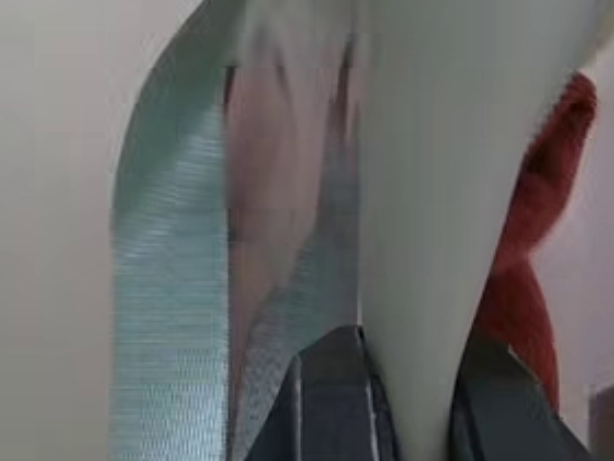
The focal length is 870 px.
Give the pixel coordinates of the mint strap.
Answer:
(174, 334)

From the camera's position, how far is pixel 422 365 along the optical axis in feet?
0.24

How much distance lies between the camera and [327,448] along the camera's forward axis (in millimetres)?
65

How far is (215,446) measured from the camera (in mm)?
126

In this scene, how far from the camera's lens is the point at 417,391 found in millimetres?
72

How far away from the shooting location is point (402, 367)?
7.3 centimetres

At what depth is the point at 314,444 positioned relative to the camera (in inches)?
2.58

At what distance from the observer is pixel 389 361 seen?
0.07 metres

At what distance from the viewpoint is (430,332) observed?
0.07 meters

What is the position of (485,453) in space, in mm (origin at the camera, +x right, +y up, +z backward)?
(14, -17, -65)
